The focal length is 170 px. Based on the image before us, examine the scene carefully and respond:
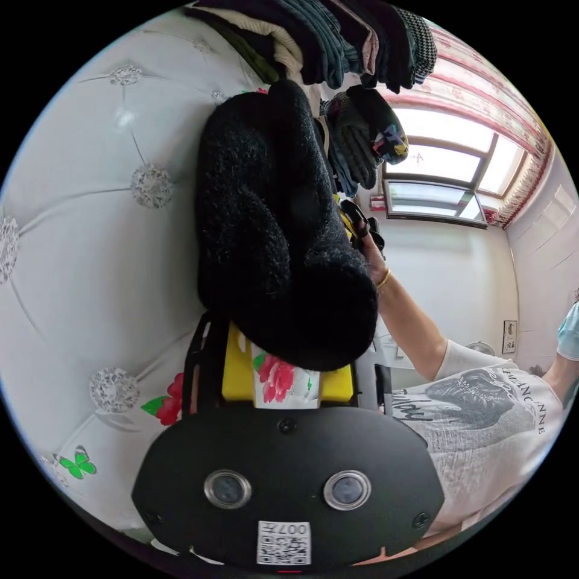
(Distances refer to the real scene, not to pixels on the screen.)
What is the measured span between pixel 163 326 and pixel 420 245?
259.9 centimetres

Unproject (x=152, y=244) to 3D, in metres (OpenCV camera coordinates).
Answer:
(-0.098, -0.035, 0.092)

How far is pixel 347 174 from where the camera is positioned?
0.569 m

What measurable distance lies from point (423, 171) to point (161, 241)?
2.937m

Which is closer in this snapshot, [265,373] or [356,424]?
[356,424]

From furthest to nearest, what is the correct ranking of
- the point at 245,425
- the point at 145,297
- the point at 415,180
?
1. the point at 415,180
2. the point at 145,297
3. the point at 245,425

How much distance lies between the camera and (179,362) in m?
0.114

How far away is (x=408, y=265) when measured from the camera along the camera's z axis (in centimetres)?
190.1

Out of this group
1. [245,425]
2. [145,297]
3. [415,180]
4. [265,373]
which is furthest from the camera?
[415,180]

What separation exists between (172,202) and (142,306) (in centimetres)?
8.0

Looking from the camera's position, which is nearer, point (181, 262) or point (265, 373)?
point (181, 262)

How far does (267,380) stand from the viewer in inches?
9.48

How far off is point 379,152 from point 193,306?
738 mm

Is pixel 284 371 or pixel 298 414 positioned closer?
pixel 298 414

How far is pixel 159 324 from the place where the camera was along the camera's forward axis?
0.328ft

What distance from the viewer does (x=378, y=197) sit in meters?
1.976

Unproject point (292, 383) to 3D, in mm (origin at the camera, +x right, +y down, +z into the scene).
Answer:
(1, 187, 329)

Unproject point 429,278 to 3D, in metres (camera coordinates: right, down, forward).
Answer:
(1.754, -0.206, 1.749)

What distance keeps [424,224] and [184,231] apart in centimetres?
272.5

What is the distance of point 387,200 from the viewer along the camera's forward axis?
1.849 meters

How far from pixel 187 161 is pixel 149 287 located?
4.35 inches

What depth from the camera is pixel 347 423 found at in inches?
1.81

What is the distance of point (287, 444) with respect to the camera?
0.040 meters
